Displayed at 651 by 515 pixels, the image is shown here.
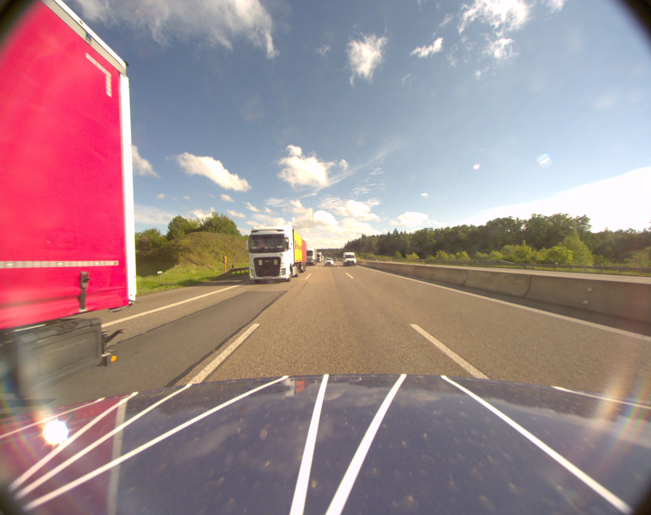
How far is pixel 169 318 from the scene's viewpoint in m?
6.83

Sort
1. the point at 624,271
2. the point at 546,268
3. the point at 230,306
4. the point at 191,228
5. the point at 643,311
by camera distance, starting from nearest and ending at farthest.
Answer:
1. the point at 643,311
2. the point at 230,306
3. the point at 624,271
4. the point at 546,268
5. the point at 191,228

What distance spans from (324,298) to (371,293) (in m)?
2.37

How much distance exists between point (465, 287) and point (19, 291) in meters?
13.1

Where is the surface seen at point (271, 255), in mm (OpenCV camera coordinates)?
(-3476, -285, 14310)

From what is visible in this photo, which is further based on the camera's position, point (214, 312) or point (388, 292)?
point (388, 292)

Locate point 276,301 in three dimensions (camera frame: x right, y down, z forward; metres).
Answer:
(-2.01, 1.65, 9.10)

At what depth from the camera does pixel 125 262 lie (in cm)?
272

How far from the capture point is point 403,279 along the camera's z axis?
1551 centimetres

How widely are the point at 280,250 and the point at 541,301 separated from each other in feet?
40.0

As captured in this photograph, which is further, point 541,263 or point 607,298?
point 541,263

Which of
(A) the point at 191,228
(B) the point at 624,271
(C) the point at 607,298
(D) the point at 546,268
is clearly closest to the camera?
(C) the point at 607,298

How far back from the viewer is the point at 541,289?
24.1ft

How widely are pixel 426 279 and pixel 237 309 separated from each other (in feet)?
40.8

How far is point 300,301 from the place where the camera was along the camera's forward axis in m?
8.83

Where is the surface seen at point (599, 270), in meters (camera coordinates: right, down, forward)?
(27.43, 1.10, 22.96)

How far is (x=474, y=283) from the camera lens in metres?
10.6

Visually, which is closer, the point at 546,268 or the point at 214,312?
the point at 214,312

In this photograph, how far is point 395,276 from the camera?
1767 centimetres

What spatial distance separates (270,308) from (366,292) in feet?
15.3

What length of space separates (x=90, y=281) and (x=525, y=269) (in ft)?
124

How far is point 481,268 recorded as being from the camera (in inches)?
1261

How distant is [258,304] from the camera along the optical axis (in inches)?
340
